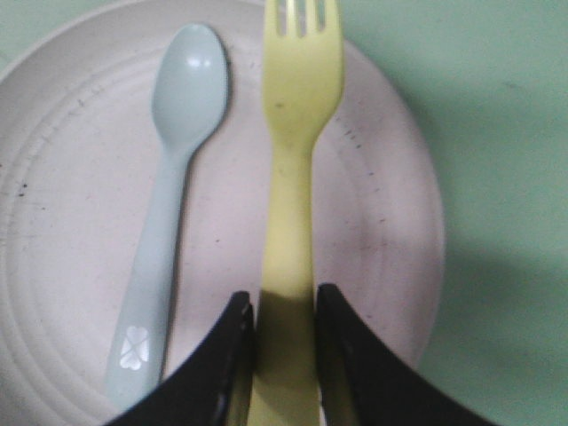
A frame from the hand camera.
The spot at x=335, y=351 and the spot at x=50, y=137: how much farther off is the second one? about 4.1 inches
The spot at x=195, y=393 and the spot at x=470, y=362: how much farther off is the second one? about 4.4 inches
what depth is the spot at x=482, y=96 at about 7.7 inches
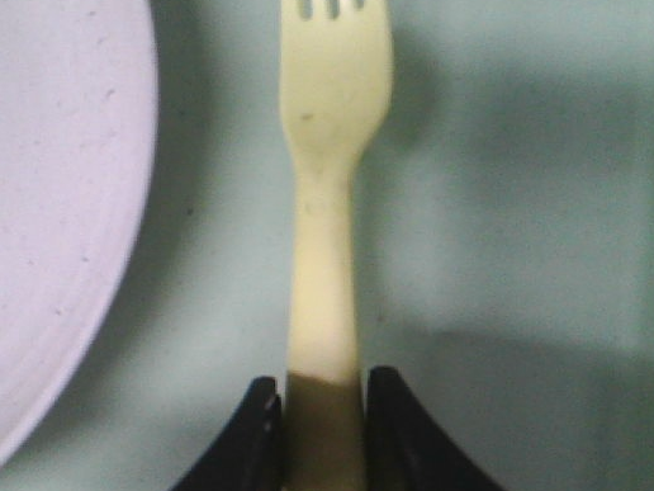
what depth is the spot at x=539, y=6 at about 6.0 inches
